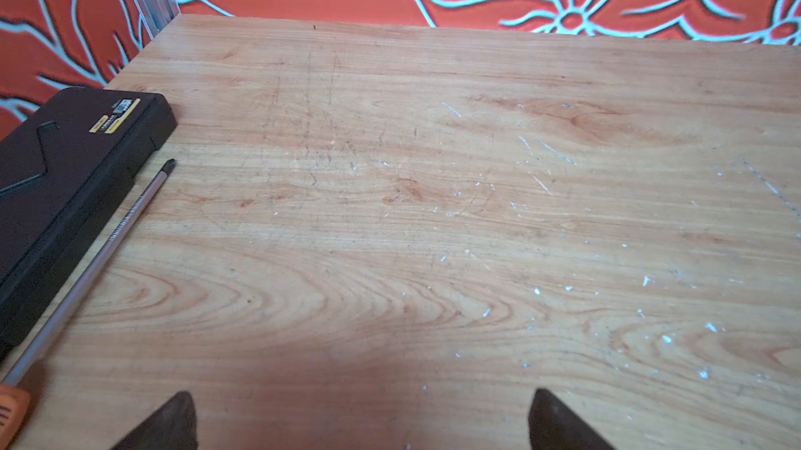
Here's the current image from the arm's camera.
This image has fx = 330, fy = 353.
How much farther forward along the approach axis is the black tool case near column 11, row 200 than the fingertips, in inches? ~4.8 inches
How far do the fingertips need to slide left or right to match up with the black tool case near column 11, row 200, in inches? 8.3 inches left
